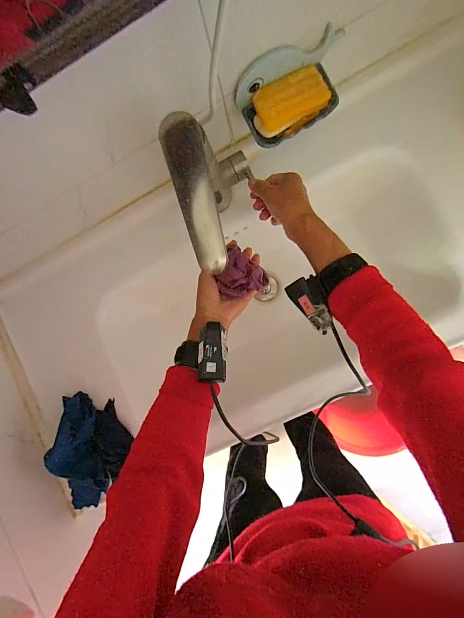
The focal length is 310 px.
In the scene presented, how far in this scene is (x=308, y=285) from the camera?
14.87 inches

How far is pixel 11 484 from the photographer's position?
0.50m

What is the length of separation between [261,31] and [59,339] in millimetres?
589

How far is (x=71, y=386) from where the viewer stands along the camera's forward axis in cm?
59.7

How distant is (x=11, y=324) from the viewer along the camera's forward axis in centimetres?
59.8

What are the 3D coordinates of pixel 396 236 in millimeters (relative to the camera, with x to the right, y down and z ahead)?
(310, -137, 581)

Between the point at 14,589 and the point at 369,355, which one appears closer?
the point at 369,355

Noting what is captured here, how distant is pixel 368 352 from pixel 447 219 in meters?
0.34

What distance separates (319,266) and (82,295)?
0.45 m

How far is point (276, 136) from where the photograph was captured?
0.45 metres

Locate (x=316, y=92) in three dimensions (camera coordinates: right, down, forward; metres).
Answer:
(0.117, -0.299, 0.425)

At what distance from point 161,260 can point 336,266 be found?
1.205ft

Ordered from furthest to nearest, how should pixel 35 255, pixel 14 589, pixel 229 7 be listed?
1. pixel 35 255
2. pixel 14 589
3. pixel 229 7

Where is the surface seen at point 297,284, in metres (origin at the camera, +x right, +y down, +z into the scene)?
(0.082, -0.031, 0.386)

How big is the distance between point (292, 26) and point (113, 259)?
1.452 ft

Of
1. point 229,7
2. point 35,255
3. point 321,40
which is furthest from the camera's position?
point 35,255

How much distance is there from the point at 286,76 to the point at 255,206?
17.8 cm

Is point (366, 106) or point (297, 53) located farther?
point (366, 106)

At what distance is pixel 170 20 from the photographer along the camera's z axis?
1.015 ft

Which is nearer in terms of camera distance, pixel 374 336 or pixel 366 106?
pixel 374 336

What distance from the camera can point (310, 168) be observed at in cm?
59.9

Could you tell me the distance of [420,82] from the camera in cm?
50.7

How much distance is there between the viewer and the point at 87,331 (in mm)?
600
